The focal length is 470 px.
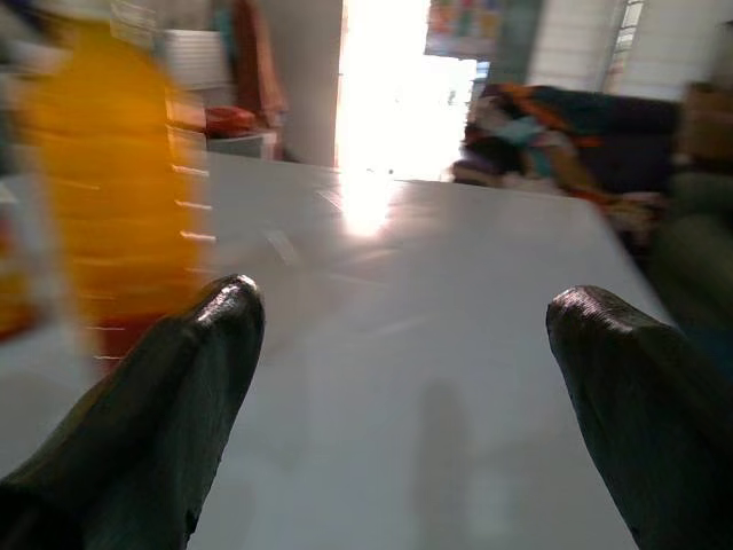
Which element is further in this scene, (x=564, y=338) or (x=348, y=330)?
(x=348, y=330)

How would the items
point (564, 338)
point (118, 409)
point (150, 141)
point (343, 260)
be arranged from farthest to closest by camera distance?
point (343, 260)
point (150, 141)
point (564, 338)
point (118, 409)

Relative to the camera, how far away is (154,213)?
0.639 ft

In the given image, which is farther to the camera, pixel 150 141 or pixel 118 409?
pixel 150 141

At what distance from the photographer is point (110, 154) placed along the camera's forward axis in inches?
7.15

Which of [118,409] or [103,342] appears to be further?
[103,342]

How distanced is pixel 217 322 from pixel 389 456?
0.18 m

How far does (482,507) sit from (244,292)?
16.9cm

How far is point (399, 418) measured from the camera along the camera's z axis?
0.26 meters

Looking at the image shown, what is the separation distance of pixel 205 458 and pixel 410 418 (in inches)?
7.66

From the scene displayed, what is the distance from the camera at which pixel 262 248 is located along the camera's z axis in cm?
46.1

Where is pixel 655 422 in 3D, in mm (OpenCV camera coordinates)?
(42, 22, 66)

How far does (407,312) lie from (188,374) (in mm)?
305

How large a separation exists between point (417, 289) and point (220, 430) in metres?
0.33

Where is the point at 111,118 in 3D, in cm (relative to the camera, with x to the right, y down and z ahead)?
(-9.7, -5.7, 17.8)

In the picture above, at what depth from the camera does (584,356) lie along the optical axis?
3.40 inches

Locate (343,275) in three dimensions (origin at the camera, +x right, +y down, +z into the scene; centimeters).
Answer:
(-2.0, 0.7, 41.8)

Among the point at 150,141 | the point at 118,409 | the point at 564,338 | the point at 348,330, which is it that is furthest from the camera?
the point at 348,330

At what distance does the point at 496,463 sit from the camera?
229 mm

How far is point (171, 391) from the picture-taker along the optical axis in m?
0.06

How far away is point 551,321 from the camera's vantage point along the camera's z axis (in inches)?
4.09

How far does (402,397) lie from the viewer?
10.71 inches
